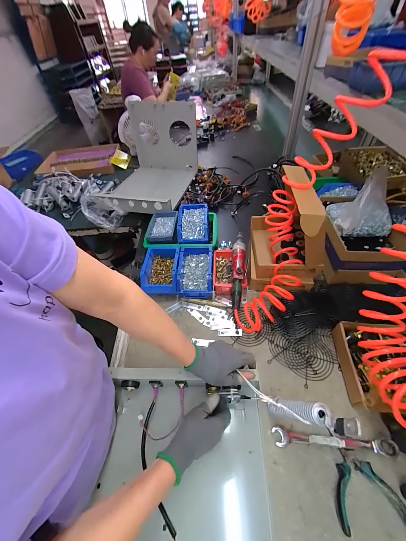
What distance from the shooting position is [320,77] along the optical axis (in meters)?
0.73

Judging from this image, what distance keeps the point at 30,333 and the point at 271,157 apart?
143.5 centimetres

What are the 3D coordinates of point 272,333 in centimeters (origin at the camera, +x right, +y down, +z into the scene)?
(18.2, 16.5, 56.9)

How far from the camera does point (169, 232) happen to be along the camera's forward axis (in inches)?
30.38

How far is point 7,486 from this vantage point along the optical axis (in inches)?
6.84

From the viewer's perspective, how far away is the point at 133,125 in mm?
1140

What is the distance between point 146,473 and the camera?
327mm

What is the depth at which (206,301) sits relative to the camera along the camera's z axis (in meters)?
0.64

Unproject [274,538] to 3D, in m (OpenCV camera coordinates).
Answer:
(0.118, 0.441, 0.357)

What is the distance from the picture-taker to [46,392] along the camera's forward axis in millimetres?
213

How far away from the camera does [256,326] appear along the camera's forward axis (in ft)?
1.80

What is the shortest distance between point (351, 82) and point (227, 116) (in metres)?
1.24

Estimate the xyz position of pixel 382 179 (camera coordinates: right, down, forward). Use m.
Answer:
(0.485, -0.247, 0.587)

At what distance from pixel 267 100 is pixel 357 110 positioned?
1837 mm

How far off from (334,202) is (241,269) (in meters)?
0.39

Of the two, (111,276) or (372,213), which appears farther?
(372,213)

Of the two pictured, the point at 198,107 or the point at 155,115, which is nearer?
the point at 155,115

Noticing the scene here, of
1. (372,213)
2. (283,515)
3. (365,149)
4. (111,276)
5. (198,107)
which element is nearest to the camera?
(111,276)

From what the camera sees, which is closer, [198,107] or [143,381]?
[143,381]

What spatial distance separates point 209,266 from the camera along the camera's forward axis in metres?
0.68

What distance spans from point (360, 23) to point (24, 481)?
876 mm

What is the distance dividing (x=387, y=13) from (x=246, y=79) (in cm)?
179.8

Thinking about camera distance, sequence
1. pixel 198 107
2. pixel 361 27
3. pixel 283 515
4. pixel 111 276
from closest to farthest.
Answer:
pixel 111 276, pixel 283 515, pixel 361 27, pixel 198 107
